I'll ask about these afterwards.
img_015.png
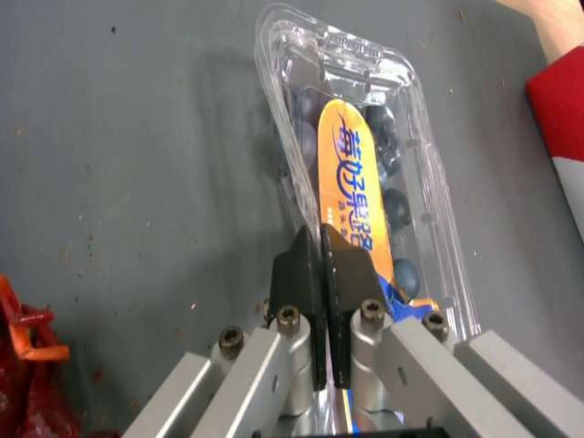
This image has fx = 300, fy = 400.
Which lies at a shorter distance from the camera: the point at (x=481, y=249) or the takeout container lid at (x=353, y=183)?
takeout container lid at (x=353, y=183)
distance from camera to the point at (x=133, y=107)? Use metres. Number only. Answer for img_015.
0.128
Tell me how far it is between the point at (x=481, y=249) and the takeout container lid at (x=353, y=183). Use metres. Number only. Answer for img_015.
0.134
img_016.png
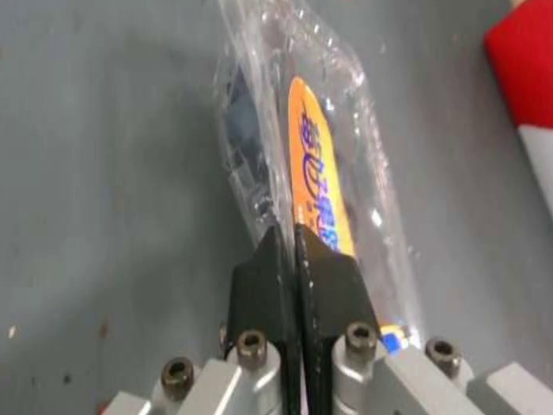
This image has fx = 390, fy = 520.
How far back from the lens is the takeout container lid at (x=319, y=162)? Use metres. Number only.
0.151
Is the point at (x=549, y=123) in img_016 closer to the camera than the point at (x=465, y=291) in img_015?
No.
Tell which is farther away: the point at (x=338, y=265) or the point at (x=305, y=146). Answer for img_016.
point at (x=305, y=146)
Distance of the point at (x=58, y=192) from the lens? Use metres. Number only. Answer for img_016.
0.135
